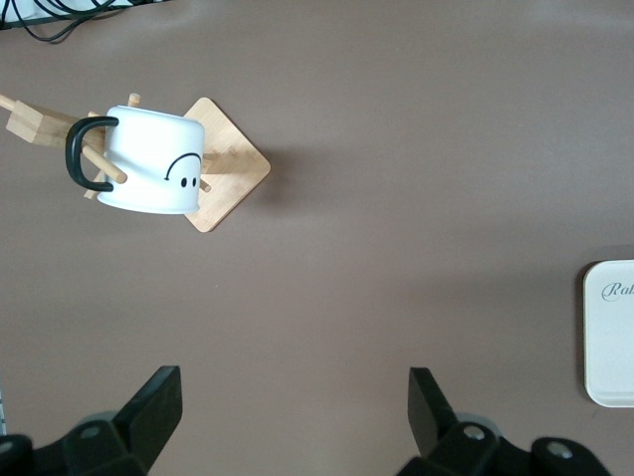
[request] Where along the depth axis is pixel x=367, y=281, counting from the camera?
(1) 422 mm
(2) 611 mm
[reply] 2
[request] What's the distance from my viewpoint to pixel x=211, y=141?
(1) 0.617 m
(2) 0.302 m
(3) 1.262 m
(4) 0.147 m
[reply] 1
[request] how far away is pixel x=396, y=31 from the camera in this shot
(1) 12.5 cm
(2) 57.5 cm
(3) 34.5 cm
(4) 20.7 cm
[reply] 2
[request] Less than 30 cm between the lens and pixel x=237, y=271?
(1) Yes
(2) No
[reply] 2
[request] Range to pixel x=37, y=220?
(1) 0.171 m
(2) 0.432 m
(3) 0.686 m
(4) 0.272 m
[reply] 3
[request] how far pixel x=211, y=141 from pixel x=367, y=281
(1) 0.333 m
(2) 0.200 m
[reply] 1
